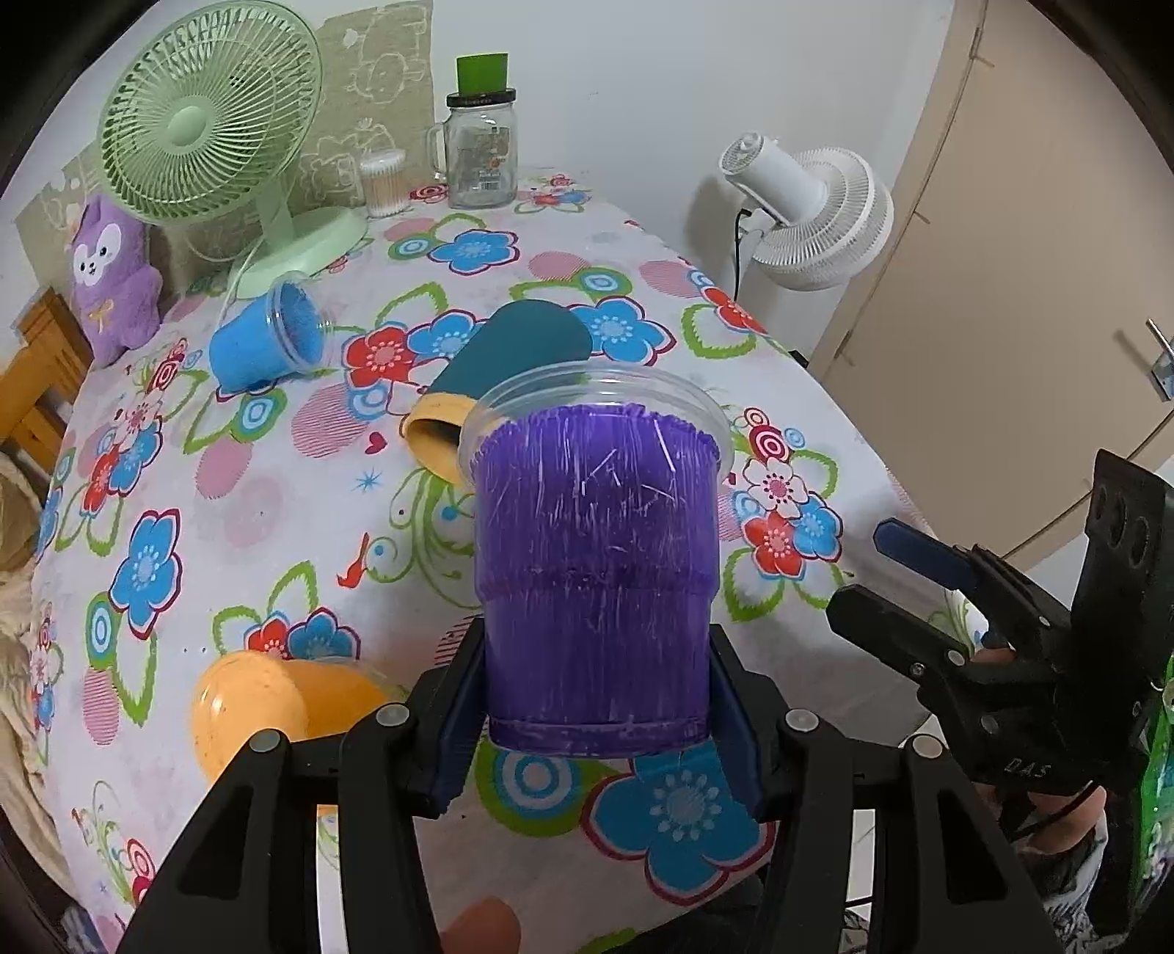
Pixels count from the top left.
> Of the orange cup located at [271, 704] and the blue cup located at [265, 340], is the blue cup located at [265, 340] the one that isn't nearer the camera?
Yes
> Looking from the camera, where would a wedge on the purple cup located at [596, 565] stop it from drifting sideways into the orange cup located at [271, 704], left or right?
Left
> Counting items across the picture from one side, which side, left or right, should you count from for the purple cup located at [596, 565] to be counted after the orange cup located at [271, 704]?
Left
> If the blue cup located at [265, 340] gets towed away from the middle of the image, which side goes last, left or right?
Right
> If every pixel's x were replaced by width minus x, which side would the blue cup located at [265, 340] land on, right or left?
Right
> If you index the photo as a matrix with rows counted from the top, does the blue cup located at [265, 340] sit in a later row than the purple cup located at [596, 565]?
No
